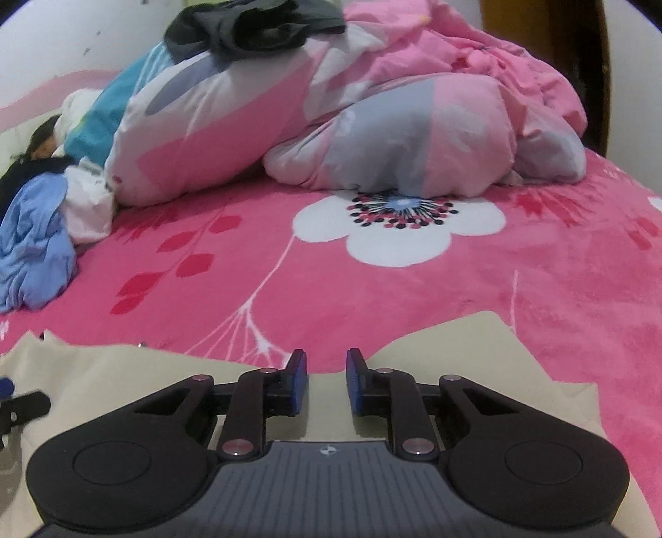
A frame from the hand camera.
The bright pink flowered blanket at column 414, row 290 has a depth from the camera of 22.6 centimeters.
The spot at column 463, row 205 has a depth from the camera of 32.9 centimeters.
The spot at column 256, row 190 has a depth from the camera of 44.7 centimeters.
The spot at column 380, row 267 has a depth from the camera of 25.6 centimeters.
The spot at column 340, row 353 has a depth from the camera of 18.5 centimeters.
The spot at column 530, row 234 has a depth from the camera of 27.0 centimeters.
